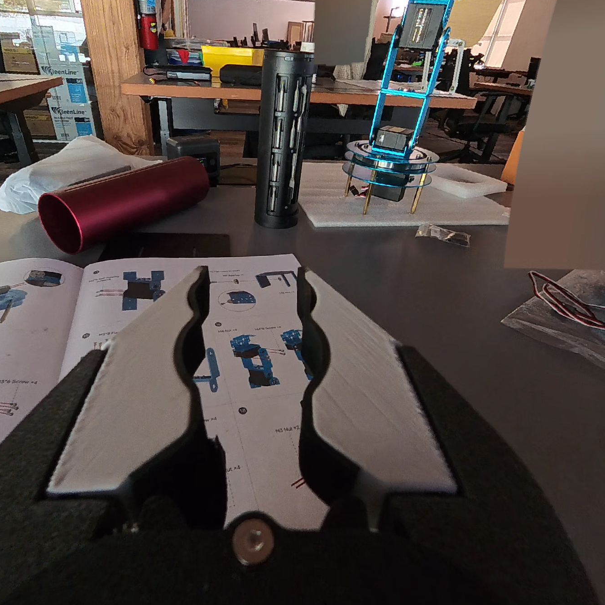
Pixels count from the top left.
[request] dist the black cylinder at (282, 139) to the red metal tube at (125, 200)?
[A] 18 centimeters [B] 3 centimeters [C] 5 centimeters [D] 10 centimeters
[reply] [A] 18 centimeters
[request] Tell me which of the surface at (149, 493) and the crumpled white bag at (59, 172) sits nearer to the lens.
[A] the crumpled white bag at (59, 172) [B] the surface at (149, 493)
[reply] [B] the surface at (149, 493)
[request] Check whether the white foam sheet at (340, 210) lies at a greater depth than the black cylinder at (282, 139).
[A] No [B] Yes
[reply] [B] Yes
